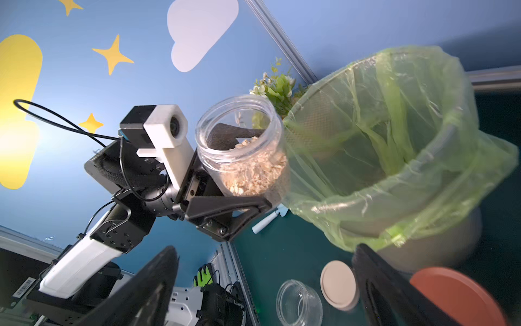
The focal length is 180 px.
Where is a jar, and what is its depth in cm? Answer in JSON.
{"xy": [239, 134], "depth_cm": 19.1}
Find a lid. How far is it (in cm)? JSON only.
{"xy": [340, 292], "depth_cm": 36.9}
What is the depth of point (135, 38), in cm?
55.2
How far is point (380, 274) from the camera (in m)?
0.075
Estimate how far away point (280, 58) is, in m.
0.729
